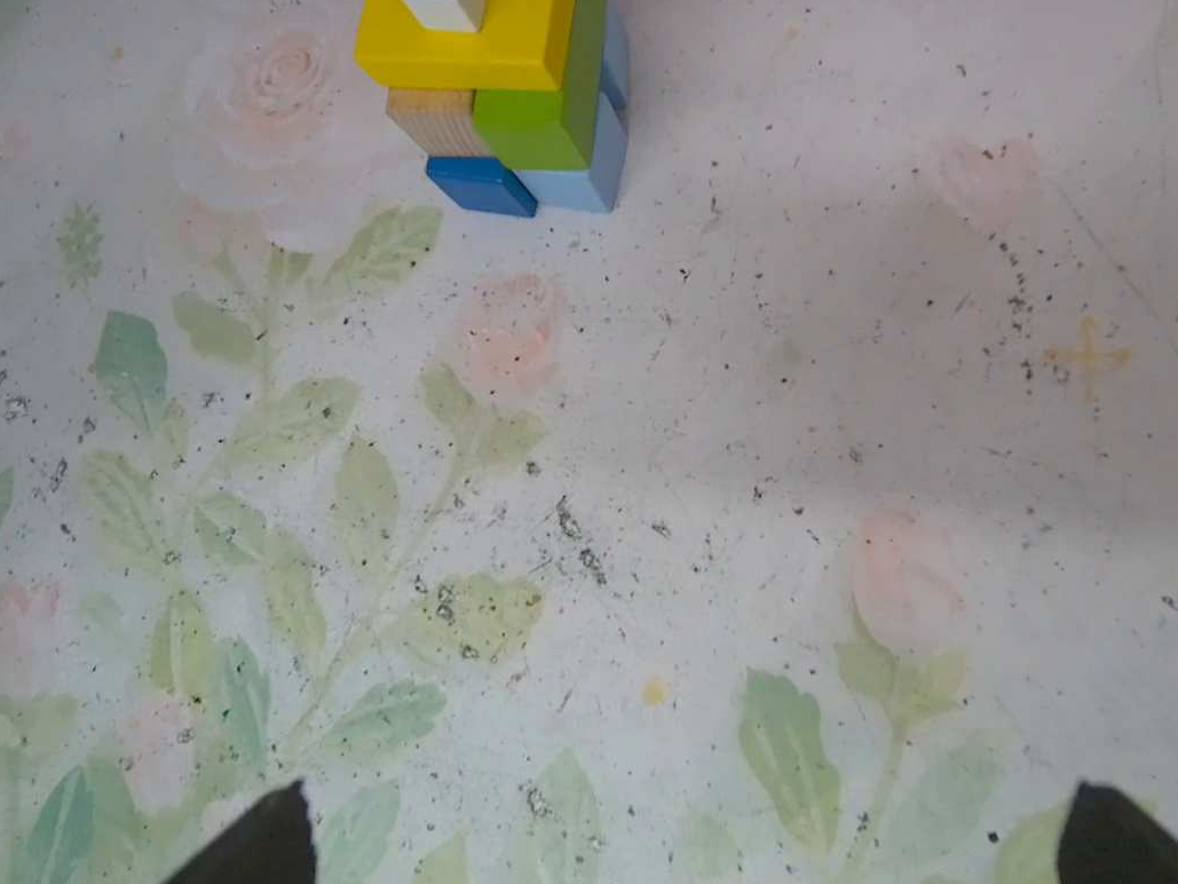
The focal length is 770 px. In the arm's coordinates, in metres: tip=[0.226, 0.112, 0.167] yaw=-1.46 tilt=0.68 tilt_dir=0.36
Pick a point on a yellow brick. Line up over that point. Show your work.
Yellow brick: at (515, 54)
Where the gripper would land: (779, 653)
Offset right in the image: about -0.064 m
Offset up in the image: about 0.160 m
Image right, in the arm's axes = (cos(yaw), sin(yaw)) = (cos(-1.46), sin(-1.46)) = (0.111, -0.994)
Image up, in the arm's axes = (-sin(yaw), cos(yaw)) = (0.994, 0.111)
Move = offset right * image right + offset up * image up = -0.064 * (0.111, -0.994) + 0.160 * (0.994, 0.111) = (0.152, 0.081) m
New position = tip + move = (0.226, 0.112) + (0.152, 0.081) = (0.378, 0.193) m
Length of the move = sqrt(0.152^2 + 0.081^2) = 0.172 m
Lined up before moving (within 0.02 m)? 0.172 >= 0.02, so no
